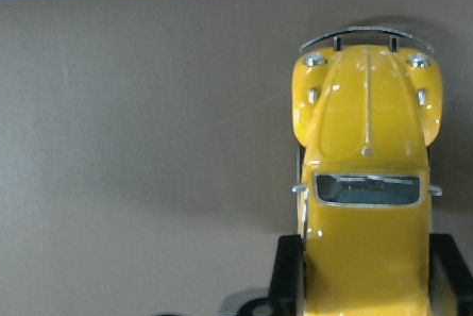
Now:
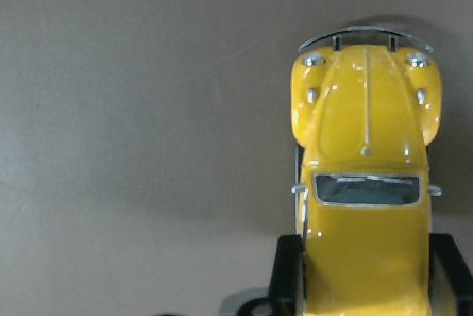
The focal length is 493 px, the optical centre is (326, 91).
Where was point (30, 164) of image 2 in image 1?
[46, 207]
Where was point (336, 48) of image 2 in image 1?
moved
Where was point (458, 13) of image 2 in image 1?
[472, 75]
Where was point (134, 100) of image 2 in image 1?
[151, 148]
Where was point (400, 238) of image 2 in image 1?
moved
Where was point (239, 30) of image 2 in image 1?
[257, 84]
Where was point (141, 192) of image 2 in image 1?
[154, 237]
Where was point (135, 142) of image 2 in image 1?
[150, 189]
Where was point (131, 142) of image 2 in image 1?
[146, 188]
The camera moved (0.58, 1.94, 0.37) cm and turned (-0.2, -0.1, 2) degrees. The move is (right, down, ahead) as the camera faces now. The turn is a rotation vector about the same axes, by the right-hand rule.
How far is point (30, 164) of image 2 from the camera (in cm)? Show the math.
Same point in image 1: (46, 207)
Lens distortion: small
Corrected for the turn = (46, 207) rotated by (0.2, 0.1, -2) degrees = (52, 215)
Disparity in y = 215 − 164 = 51 px
Pixels from centre = 215 − 91 = 124 px
Depth = (focal length × move down − pixels from centre × move ahead) / disparity = (493 × 1.94 − 124 × 0.37) / 51 = (956.42 − 45.88) / 51 = 910.54 / 51 = 17.9 cm
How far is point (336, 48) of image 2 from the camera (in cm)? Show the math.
Same point in image 1: it moved, so can't triangulate
Estimated depth ≈ 17.0 cm
